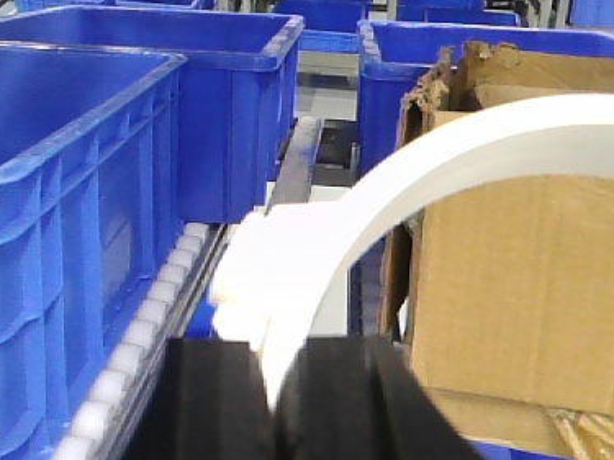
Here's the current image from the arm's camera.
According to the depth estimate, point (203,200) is 775 mm from the camera.
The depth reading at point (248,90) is 737 mm.
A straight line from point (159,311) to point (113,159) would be 149 mm long.
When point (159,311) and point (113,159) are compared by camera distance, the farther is point (159,311).
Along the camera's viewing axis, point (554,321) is 438 mm out.
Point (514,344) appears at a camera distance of 446 mm.
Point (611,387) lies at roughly 442 mm from the camera.
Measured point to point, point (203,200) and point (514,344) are 400 mm apart.
